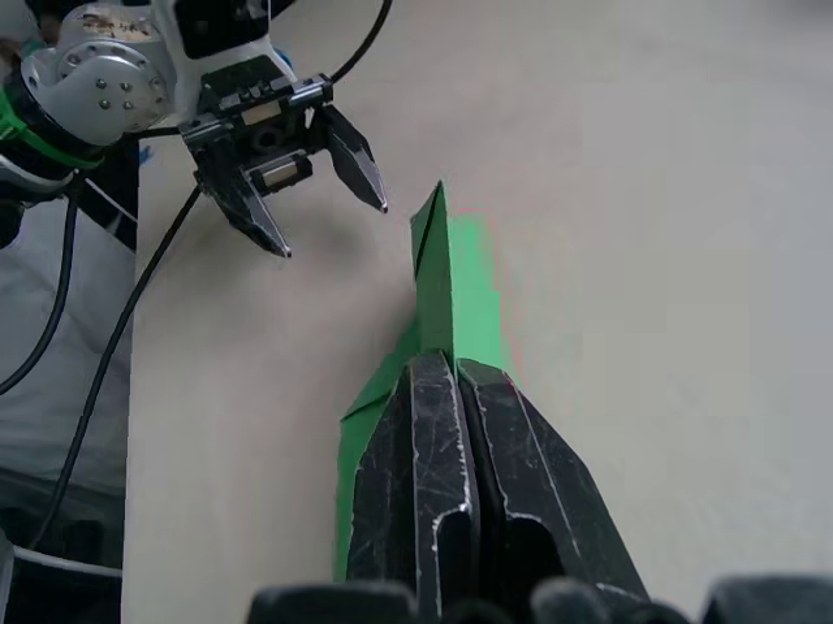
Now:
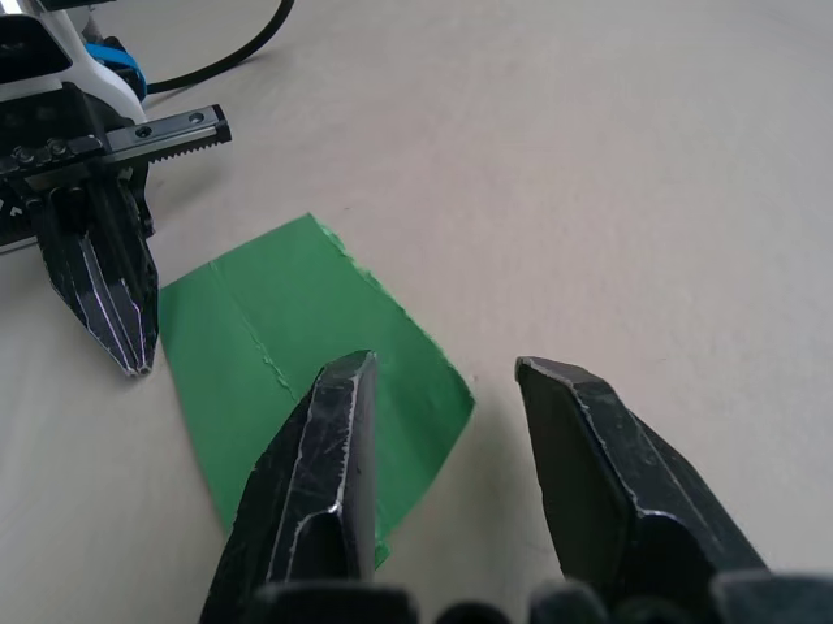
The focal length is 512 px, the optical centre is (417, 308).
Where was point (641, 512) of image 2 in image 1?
on the gripper
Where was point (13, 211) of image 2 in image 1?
moved
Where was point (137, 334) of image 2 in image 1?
moved
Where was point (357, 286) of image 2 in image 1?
moved
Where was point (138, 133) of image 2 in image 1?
moved
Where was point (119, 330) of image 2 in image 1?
moved
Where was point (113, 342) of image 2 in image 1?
moved
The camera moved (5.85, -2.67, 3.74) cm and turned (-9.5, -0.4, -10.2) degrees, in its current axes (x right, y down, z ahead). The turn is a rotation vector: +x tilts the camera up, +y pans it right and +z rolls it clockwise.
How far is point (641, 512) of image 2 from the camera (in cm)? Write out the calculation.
Match in image 1: it moves with the camera, so can't triangulate
Depth by eye ≈ 6.0 cm
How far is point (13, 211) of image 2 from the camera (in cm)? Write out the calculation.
Match in image 1: it moved, so can't triangulate
Depth by eye ≈ 18.1 cm
